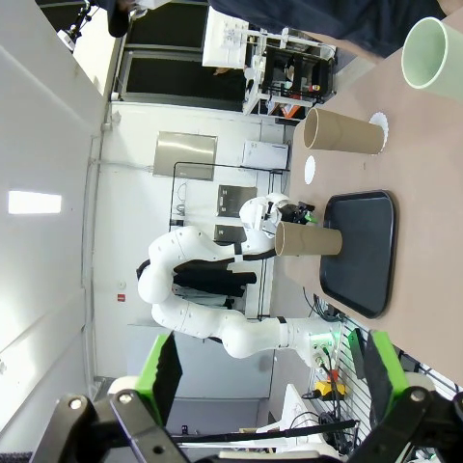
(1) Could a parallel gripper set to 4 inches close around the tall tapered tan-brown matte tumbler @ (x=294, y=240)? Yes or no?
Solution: yes
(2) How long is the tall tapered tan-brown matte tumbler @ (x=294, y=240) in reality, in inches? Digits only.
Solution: 6.7
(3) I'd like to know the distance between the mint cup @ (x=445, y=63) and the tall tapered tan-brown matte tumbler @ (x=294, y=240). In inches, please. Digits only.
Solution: 22.8
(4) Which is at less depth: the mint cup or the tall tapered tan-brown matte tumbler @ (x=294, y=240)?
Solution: mint cup
